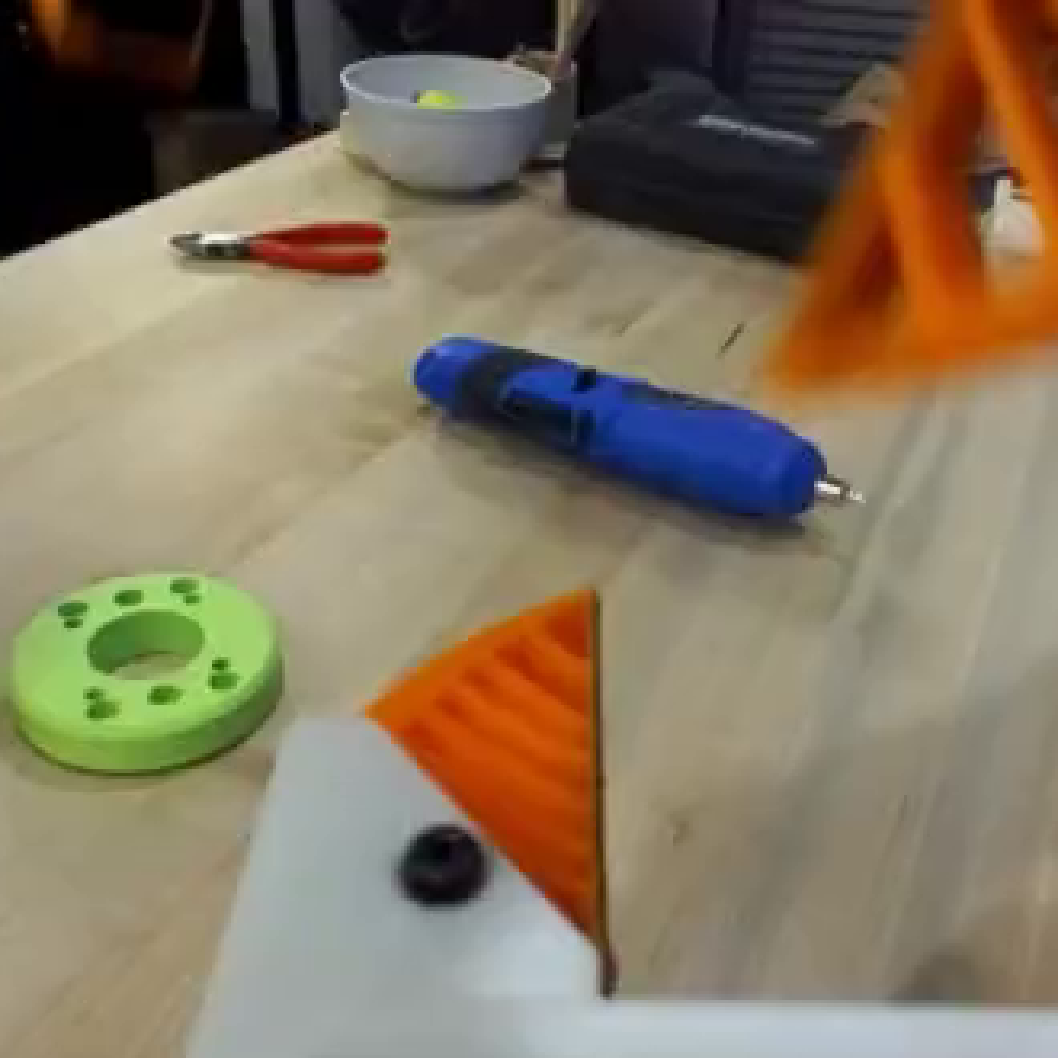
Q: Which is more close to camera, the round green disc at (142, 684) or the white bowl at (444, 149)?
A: the round green disc
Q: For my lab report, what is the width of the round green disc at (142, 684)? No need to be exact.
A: roughly 9 cm
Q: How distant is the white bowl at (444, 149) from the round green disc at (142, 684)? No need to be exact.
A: roughly 54 cm
